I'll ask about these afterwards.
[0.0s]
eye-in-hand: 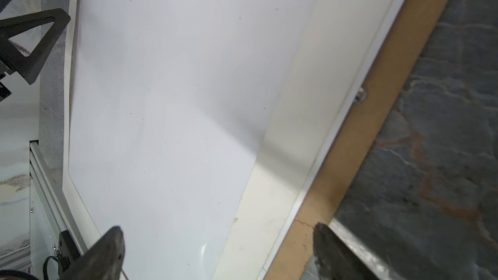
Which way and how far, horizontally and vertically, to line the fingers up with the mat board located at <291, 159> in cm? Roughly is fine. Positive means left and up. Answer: -4, 1
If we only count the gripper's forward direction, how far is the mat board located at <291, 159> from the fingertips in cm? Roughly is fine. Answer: 3
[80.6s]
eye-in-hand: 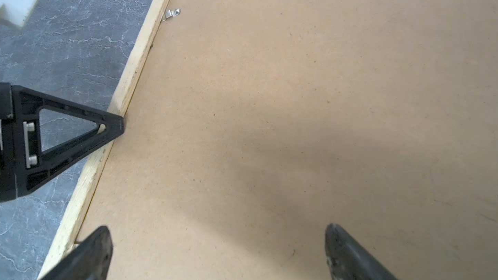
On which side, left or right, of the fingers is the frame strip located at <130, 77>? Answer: left
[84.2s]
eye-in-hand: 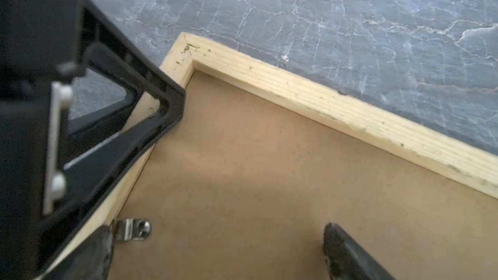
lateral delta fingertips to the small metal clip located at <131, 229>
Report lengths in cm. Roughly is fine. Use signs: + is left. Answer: 4
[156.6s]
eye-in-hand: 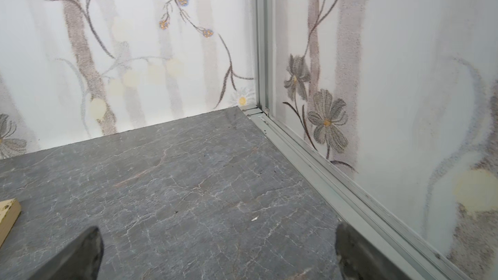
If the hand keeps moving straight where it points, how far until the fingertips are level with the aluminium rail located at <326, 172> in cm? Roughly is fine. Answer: 23
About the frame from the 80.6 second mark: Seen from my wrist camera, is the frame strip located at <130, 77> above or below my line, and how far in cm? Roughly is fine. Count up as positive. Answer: 1
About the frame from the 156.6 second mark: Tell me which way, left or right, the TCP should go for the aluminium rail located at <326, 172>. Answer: right
